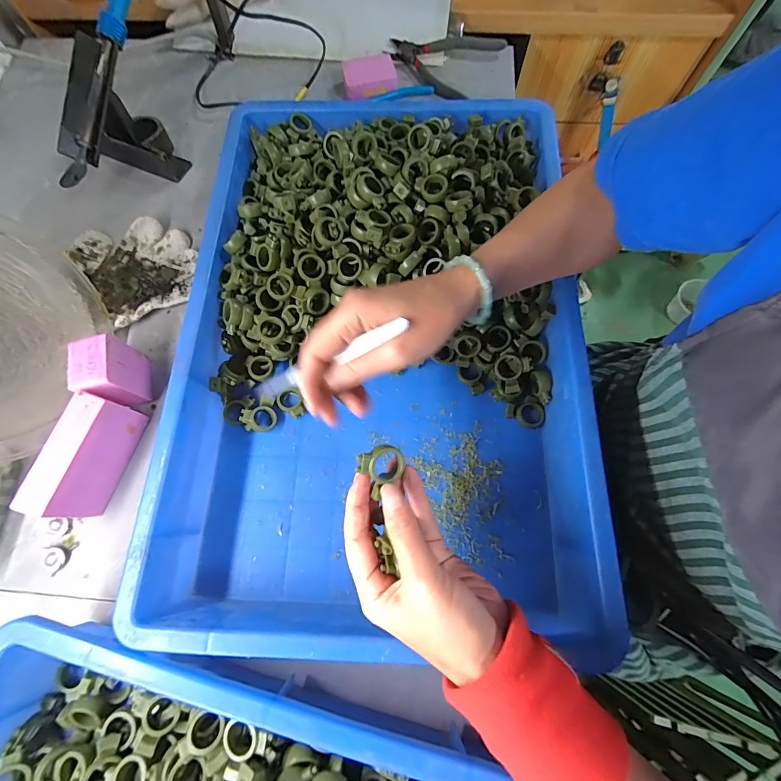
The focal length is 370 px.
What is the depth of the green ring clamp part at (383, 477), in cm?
26.7
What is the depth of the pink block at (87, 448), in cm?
36.3
